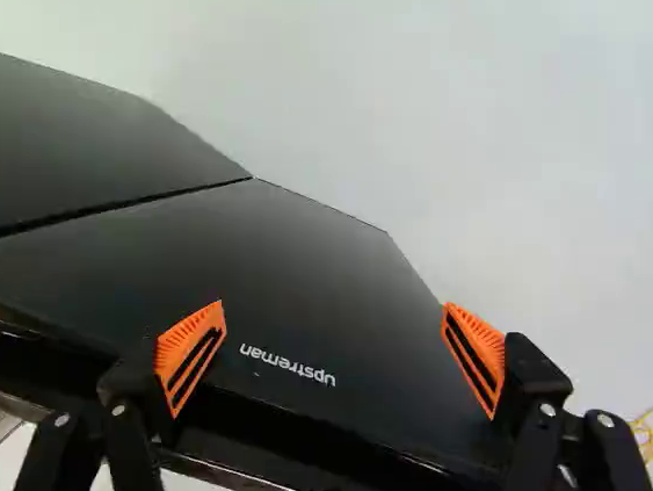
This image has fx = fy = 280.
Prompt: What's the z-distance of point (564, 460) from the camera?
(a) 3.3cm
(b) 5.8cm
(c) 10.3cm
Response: c

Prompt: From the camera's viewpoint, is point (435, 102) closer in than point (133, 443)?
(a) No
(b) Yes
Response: a

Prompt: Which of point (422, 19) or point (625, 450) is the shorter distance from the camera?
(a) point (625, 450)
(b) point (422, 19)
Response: a

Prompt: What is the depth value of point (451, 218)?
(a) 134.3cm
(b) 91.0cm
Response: b

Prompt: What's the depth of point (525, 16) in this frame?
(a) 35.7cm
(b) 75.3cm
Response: b

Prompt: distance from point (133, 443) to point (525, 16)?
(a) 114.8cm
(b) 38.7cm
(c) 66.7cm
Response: a

